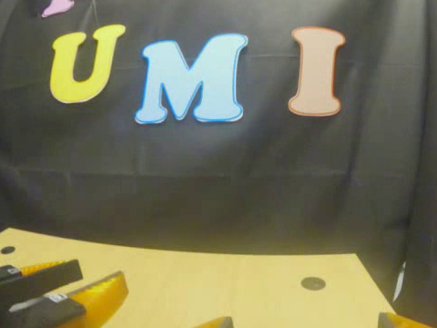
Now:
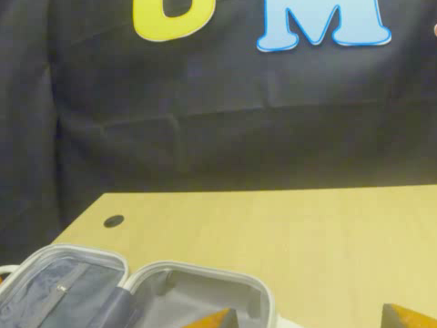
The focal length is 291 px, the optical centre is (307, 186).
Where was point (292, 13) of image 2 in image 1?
[165, 88]
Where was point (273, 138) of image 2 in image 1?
[139, 202]
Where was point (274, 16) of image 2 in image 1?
[151, 90]
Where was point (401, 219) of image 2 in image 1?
[214, 285]
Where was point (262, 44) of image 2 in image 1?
[139, 116]
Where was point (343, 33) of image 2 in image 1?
[202, 109]
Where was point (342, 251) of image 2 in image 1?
[149, 305]
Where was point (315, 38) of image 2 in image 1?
[179, 114]
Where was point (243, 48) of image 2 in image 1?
[125, 118]
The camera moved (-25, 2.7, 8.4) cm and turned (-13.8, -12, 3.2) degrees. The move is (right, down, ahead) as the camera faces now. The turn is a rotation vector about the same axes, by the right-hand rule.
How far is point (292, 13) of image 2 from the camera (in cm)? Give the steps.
Match in image 1: (165, 88)
Lens distortion: too large to triangulate
Depth ≈ 63.9 cm
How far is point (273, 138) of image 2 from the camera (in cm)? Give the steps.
Match in image 1: (139, 202)
Lens distortion: too large to triangulate
Depth ≈ 78.8 cm
